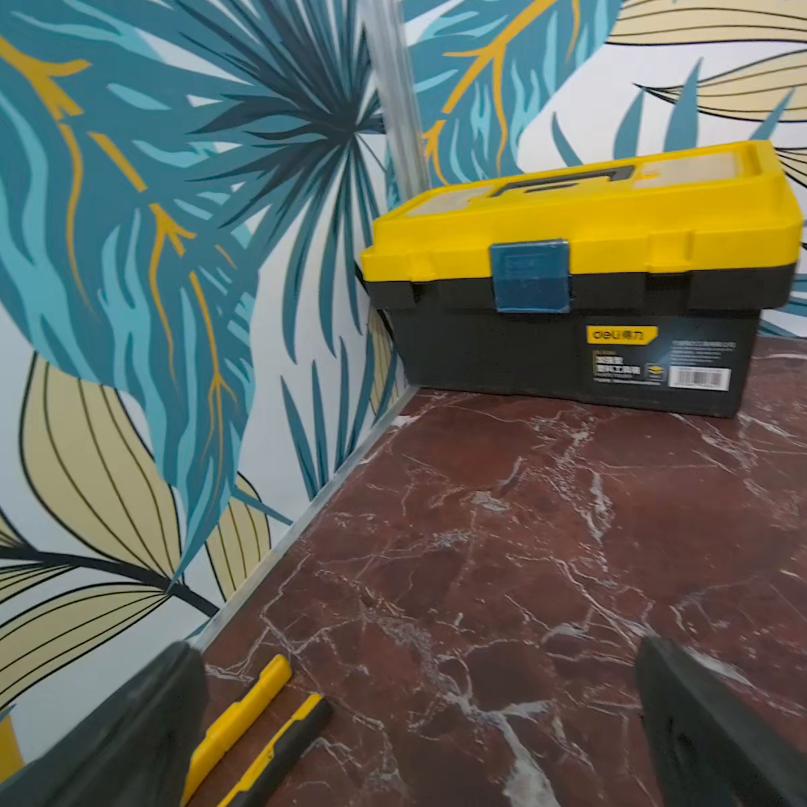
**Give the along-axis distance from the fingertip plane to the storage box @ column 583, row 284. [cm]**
30.2 cm

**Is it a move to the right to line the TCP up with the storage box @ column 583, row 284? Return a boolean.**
true

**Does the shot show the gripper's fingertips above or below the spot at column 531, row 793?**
above

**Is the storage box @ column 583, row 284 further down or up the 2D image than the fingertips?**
up

